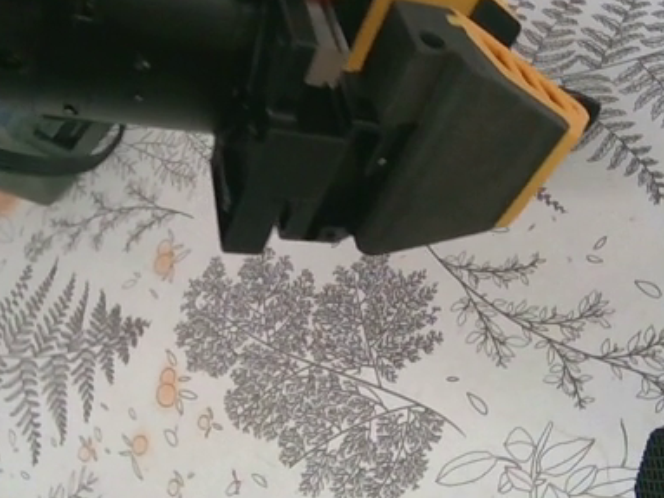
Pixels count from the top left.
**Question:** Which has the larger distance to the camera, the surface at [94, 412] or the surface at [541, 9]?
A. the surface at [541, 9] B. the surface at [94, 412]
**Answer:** B.

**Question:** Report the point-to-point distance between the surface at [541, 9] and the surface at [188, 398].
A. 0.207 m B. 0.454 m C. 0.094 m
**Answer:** A.

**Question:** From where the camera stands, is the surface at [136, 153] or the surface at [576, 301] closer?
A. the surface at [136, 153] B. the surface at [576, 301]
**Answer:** B.

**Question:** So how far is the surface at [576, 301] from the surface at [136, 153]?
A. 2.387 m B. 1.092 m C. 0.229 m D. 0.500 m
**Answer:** C.

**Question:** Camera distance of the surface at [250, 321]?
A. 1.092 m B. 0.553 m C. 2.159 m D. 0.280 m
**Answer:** D.

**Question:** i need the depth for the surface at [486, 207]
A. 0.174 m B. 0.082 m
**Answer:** A.

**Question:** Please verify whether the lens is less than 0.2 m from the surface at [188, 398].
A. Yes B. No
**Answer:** B.

